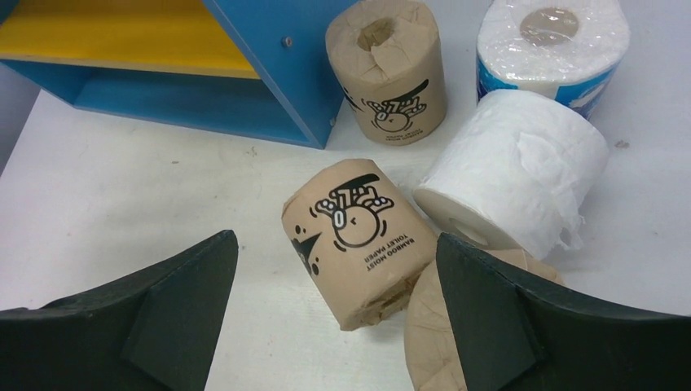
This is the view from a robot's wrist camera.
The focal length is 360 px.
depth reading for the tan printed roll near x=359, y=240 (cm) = 26
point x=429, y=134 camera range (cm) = 39
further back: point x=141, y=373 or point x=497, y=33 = point x=497, y=33
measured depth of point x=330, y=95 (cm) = 41
